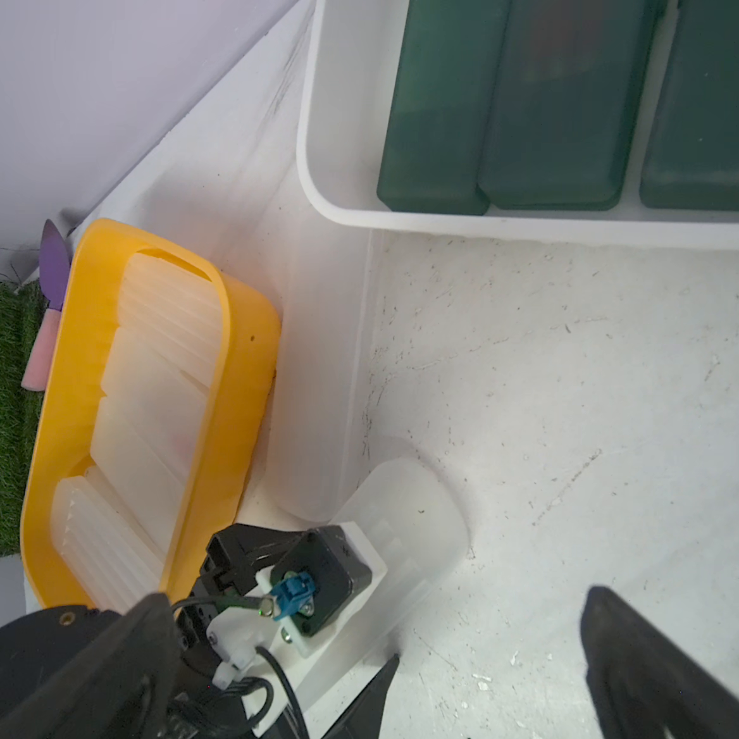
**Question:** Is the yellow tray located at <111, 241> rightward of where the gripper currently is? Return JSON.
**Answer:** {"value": false}

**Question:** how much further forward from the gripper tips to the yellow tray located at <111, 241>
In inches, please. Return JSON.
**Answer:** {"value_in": 13.9}

